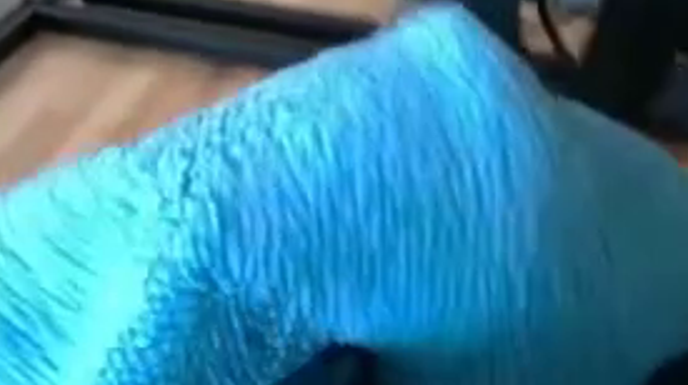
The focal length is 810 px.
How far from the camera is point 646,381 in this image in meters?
0.10

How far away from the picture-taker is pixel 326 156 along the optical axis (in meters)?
0.10

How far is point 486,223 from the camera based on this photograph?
0.10 m

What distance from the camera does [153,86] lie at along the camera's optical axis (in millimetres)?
659

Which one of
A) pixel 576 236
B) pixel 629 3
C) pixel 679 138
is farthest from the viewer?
pixel 679 138

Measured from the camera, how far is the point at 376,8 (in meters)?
0.74

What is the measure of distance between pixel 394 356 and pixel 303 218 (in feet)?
0.07

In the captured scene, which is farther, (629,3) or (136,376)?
(629,3)

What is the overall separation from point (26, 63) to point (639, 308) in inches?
26.04

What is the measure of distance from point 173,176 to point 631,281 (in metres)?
0.06

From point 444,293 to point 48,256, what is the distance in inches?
1.99

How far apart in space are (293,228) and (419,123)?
2.0 cm

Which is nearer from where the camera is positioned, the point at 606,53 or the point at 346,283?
the point at 346,283

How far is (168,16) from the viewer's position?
715mm

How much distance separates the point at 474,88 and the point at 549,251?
0.02 meters

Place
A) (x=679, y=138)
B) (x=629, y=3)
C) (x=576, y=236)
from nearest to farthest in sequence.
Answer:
(x=576, y=236) → (x=629, y=3) → (x=679, y=138)

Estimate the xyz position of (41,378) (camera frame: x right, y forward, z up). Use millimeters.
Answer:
(-37, 105, -24)

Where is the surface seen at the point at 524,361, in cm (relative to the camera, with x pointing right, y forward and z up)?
(2.2, 9.4, -2.0)

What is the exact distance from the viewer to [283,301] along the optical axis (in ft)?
0.33

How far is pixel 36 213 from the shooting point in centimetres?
10.9

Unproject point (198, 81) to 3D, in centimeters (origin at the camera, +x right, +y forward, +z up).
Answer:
(-11.2, 66.5, 8.7)

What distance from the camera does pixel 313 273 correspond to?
99mm

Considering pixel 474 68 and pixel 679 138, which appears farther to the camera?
pixel 679 138
